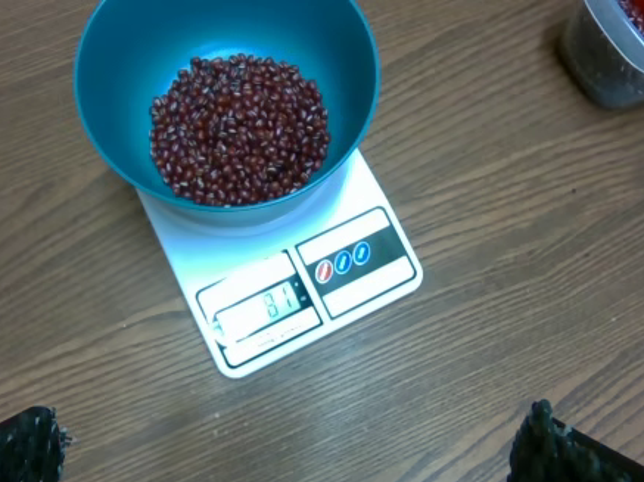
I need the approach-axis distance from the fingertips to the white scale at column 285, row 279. About 21.2 cm along the axis.
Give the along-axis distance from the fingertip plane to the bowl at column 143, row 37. About 25.8 cm, forward only.
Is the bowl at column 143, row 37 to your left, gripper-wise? yes
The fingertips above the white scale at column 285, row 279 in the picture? No.
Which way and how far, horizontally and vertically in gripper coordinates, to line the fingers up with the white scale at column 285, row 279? It's 0.7 cm left and 7.5 cm down.
